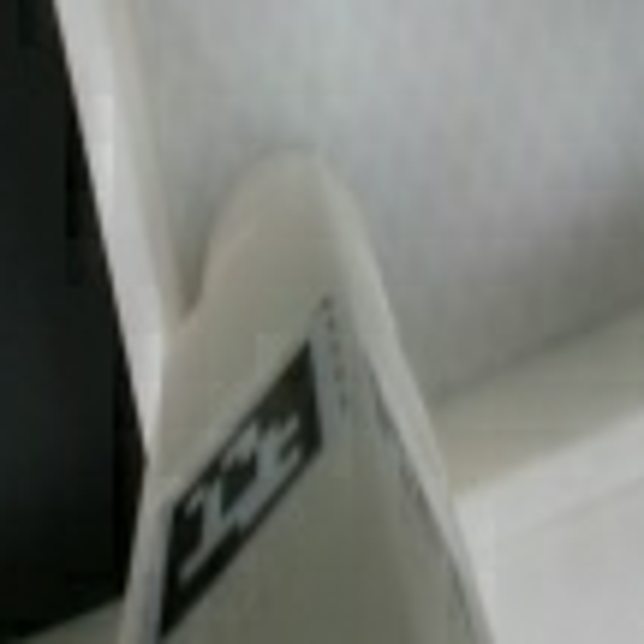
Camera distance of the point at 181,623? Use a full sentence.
Along the camera's viewing axis, the point at 181,623 is 90 millimetres out.
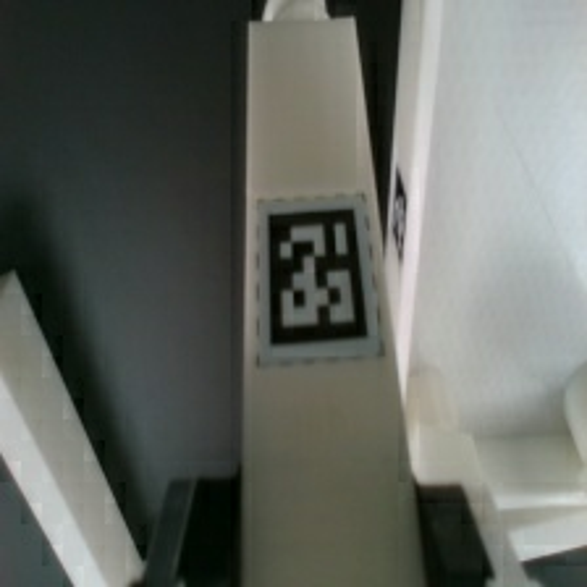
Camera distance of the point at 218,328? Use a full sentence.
Along the camera's viewing axis, the point at 218,328 is 236 millimetres out.
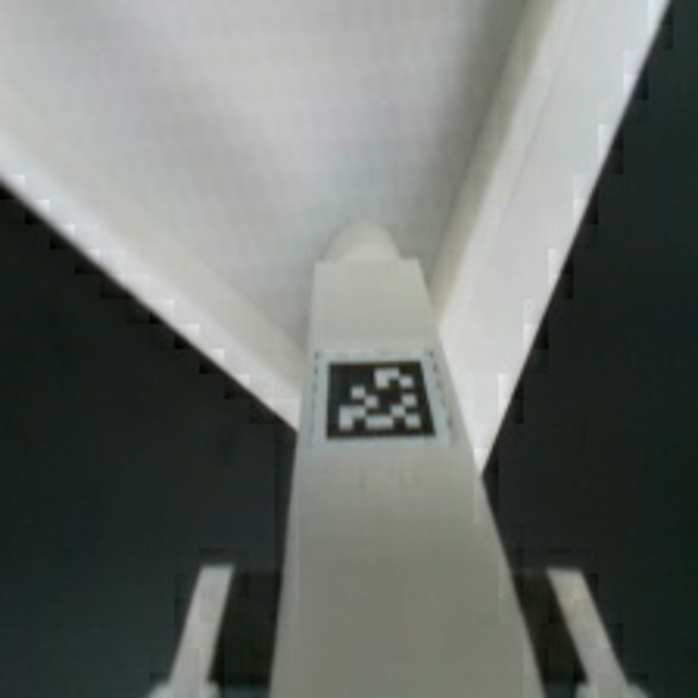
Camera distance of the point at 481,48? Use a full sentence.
Along the camera's viewing axis, the point at 481,48 is 166 millimetres out.
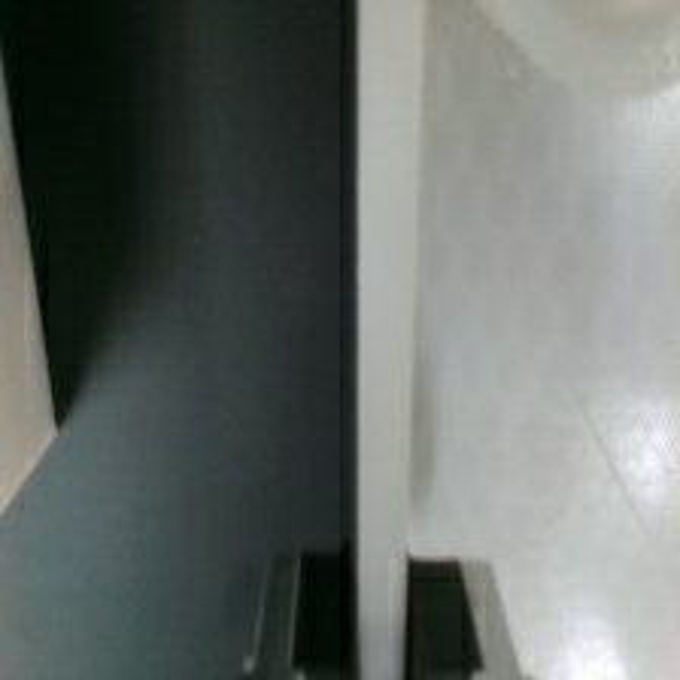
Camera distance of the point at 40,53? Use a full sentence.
Along the camera's viewing axis, the point at 40,53 is 87 millimetres out.
